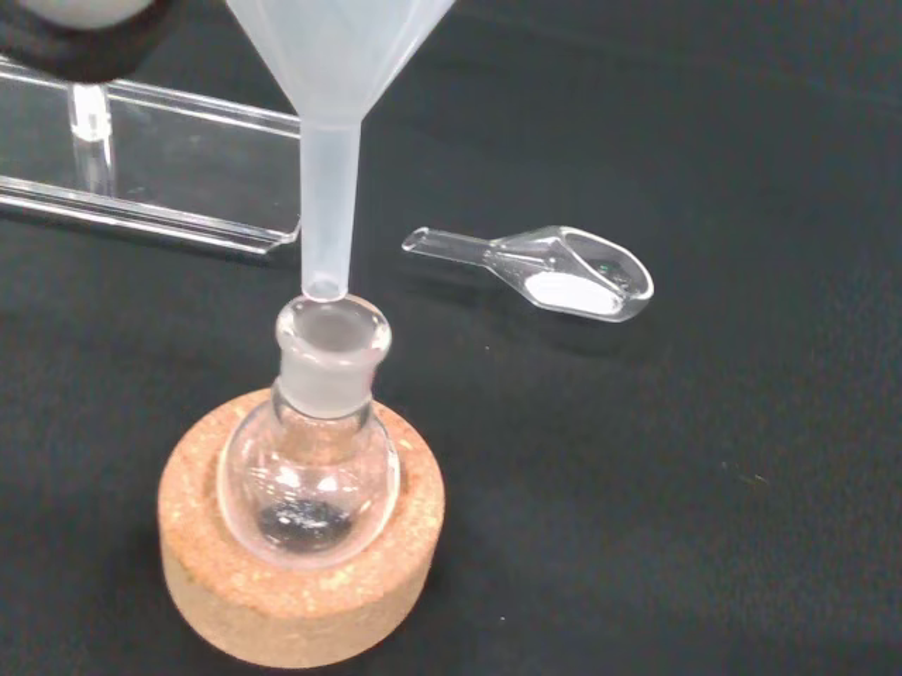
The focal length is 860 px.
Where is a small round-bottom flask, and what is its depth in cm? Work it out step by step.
Pixel: (307, 479)
Edges: (231, 435), (383, 430)
Span in pixels = √((383 − 231)² + (435 − 430)²) = 152 px
Real span ≈ 4.0 cm
Depth = focal length × real span ÷ span in pixels = 860 × 4.0 ÷ 152 = 22.6 cm
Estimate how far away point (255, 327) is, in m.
0.32
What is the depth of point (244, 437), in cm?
22.6
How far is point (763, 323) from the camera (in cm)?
38.4
